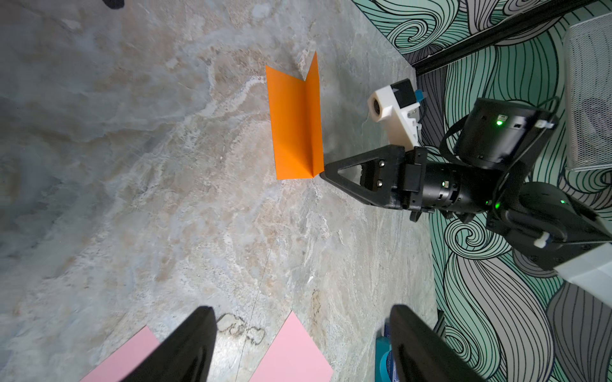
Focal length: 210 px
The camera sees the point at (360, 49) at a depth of 41 cm.
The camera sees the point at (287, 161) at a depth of 25 cm.
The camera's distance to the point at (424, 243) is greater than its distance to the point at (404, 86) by 33 cm.
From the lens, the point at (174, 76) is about 18 cm away.
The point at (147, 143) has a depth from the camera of 16 cm.
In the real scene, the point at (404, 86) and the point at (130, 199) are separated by 31 cm, point to point.
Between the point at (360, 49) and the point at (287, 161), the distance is 30 cm.
